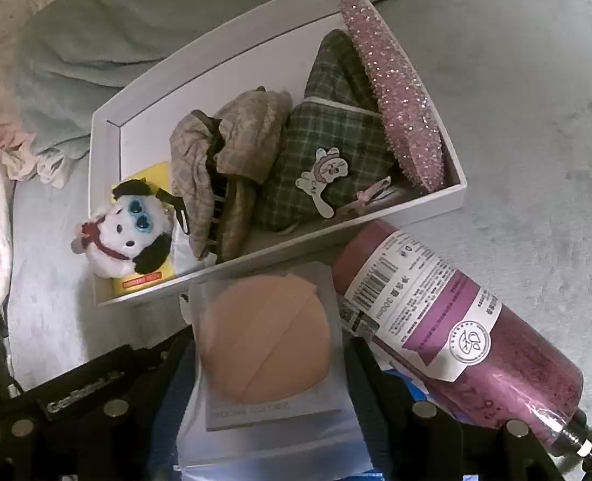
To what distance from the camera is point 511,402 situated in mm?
98

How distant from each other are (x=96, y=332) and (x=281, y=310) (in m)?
0.24

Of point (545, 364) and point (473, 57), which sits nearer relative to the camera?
point (545, 364)

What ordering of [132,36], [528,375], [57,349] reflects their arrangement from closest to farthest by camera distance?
[528,375] → [132,36] → [57,349]

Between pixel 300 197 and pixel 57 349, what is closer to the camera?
pixel 300 197

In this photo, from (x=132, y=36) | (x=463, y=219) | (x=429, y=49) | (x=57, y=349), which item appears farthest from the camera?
(x=57, y=349)

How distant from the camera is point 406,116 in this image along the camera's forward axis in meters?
0.11

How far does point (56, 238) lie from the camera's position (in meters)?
0.34

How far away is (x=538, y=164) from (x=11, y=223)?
28.05 inches

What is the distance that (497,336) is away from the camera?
11.0 cm

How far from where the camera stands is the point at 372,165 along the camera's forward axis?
0.15 meters

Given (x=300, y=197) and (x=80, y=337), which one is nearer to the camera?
(x=300, y=197)

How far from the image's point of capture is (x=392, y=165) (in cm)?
15.1

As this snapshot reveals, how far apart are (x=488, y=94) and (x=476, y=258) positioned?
11.0 cm

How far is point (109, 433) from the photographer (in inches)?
2.26

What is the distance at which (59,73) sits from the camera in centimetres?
25.3

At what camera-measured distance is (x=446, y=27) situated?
0.653 feet

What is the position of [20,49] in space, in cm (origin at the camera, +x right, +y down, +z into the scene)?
(-31.3, -23.6, 23.8)

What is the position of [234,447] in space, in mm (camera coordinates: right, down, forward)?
(-20, 71, 97)

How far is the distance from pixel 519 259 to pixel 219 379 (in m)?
0.16

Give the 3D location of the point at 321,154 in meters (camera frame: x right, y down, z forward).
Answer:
(0.013, -0.044, 0.166)

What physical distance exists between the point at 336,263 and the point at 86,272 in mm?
279

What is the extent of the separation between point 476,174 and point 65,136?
0.42m
